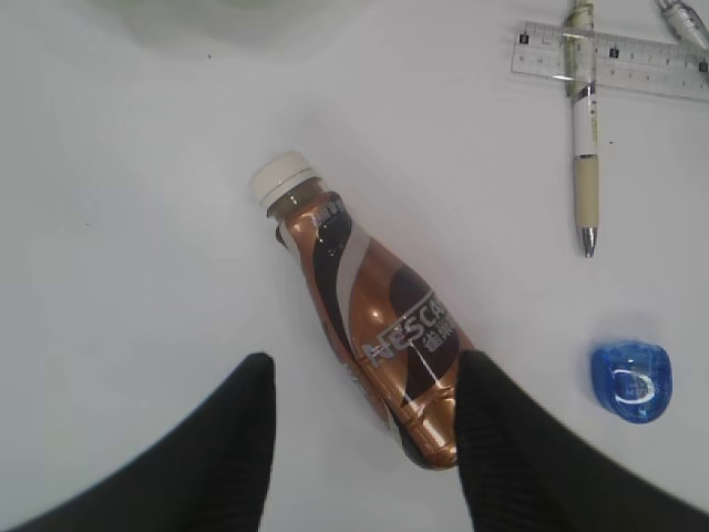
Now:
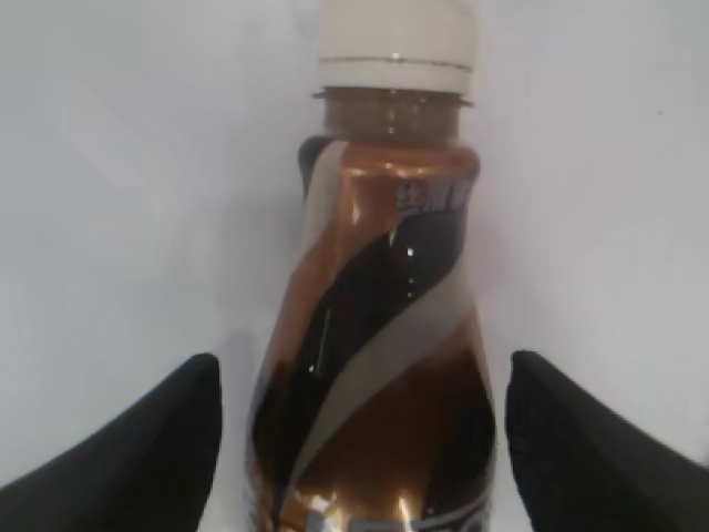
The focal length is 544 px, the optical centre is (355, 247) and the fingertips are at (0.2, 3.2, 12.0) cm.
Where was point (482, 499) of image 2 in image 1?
[426, 298]
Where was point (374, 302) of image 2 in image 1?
[331, 260]
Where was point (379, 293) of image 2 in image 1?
[330, 256]
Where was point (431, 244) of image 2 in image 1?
[336, 229]
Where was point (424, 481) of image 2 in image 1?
[389, 304]
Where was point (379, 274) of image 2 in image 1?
[325, 251]
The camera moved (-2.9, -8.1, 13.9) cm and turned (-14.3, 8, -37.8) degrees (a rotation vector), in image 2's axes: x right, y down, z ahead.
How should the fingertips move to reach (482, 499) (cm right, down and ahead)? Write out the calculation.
In image 1: (426, 298)
Lens distortion: small
Corrected for the turn = (426, 298) rotated by (14.3, -8, 37.8) degrees = (352, 180)
Parallax in y = 180 - 499 = -319 px
Pixels from centre = 180 - 247 = -67 px
Depth = (focal length · move down - pixels from centre · move ahead) / parallax = (544 · (-8.1) - (-67) · 13.9) / (-319) = (-4406.4 - (-931.3)) / (-319) = -3475.1 / (-319) = 10.9 cm
Right of the camera = (x - centre x) · depth / focal length = (482 - 355) · 10.9 / 544 = 2.5 cm
Down from the camera = (y - centre y) · depth / focal length = (499 - 247) · 10.9 / 544 = 5.0 cm
From the fingertips = (right, down, depth) - fingertips = (2.5, 5.0, 10.9) - (0.2, 3.2, 12.0) = (2.3, 1.8, -1.1) cm
Between the fingers? maybe
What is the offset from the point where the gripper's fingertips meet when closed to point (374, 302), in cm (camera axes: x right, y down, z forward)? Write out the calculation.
In image 1: (331, 260)
Lens distortion: small
Corrected for the turn = (331, 260) rotated by (14.3, -8, 37.8) degrees = (299, 87)
Parallax in y = 87 - 302 = -215 px
Pixels from centre = 87 - 247 = -160 px
Depth = (focal length · move down - pixels from centre · move ahead) / parallax = (544 · (-8.1) - (-160) · 13.9) / (-215) = (-4406.4 - (-2224)) / (-215) = -2182.4 / (-215) = 10.2 cm
Right of the camera = (x - centre x) · depth / focal length = (374 - 355) · 10.2 / 544 = 0.4 cm
Down from the camera = (y - centre y) · depth / focal length = (302 - 247) · 10.2 / 544 = 1.0 cm
From the fingertips = (right, down, depth) - fingertips = (0.4, 1.0, 10.2) - (0.2, 3.2, 12.0) = (0.2, -2.2, -1.8) cm
Between the fingers? no
